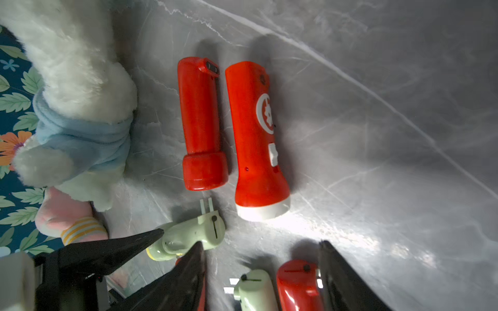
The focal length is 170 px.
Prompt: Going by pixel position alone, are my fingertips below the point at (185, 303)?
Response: no

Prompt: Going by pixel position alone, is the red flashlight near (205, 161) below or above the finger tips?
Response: above

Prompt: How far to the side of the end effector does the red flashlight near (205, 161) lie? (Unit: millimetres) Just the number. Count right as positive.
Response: -52

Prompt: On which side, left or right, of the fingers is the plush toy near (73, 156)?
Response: left

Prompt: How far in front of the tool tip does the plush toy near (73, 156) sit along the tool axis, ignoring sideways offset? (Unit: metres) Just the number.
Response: 0.112

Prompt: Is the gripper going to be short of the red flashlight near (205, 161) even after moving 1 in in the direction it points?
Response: yes

